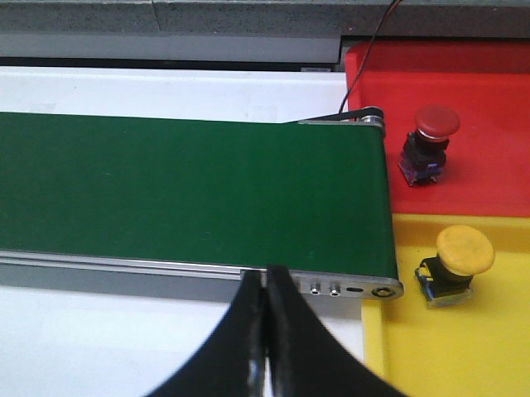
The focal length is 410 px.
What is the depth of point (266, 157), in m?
0.354
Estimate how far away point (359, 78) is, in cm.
47.1
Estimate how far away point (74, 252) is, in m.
0.307
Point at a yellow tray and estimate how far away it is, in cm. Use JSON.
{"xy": [466, 349], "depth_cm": 31.4}
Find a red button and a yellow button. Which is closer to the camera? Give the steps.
Red button: pixel (439, 121), depth ≈ 35.7 cm
Yellow button: pixel (466, 252), depth ≈ 28.1 cm
Compare the depths: 28.1 < 35.7
Closer: yellow button
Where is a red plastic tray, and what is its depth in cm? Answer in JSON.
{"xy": [479, 78], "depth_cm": 50.2}
